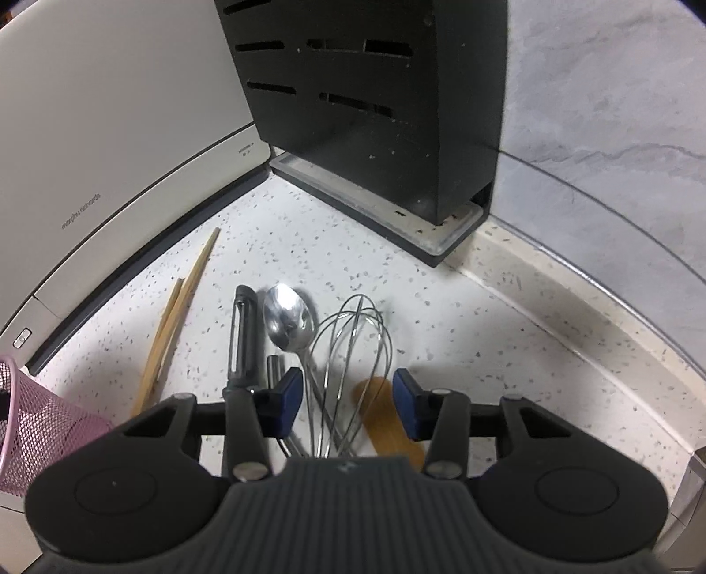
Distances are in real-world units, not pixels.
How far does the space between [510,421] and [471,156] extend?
0.367 ft

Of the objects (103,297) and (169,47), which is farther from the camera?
(103,297)

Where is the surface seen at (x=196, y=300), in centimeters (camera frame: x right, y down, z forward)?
(-11.8, 0.3, 24.0)

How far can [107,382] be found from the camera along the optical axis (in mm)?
209

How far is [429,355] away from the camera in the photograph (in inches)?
7.34

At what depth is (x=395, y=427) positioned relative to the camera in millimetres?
163

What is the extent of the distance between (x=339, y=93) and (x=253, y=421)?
136 millimetres

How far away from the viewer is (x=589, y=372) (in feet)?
0.518

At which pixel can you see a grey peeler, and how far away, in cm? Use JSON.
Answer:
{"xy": [241, 334], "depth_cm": 20.2}

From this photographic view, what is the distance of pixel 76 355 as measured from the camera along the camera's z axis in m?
0.230

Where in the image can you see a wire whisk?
[353,334]

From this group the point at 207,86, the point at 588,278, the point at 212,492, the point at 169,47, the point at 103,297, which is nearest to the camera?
the point at 212,492

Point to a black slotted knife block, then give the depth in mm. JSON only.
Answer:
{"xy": [375, 109], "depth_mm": 125}

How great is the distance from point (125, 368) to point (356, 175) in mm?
220

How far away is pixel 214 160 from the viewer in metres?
0.273

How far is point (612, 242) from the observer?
12.2cm

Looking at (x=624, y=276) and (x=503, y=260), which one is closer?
(x=624, y=276)

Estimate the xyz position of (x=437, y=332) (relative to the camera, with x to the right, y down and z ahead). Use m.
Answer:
(0.054, 0.021, 0.194)

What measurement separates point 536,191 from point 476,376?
106mm

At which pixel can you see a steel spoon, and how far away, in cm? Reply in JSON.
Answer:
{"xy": [288, 319], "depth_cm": 20.1}

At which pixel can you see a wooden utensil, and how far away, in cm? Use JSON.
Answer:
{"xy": [388, 423], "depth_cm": 16.5}

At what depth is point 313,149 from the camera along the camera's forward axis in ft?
0.592
